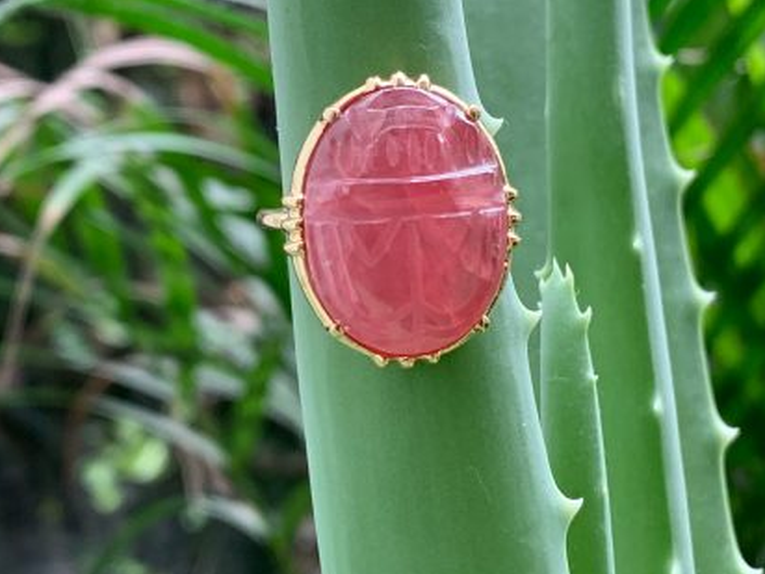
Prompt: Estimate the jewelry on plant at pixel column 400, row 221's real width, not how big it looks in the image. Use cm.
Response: About 2.0 centimetres.

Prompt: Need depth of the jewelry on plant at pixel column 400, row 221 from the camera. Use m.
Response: About 0.162 metres.

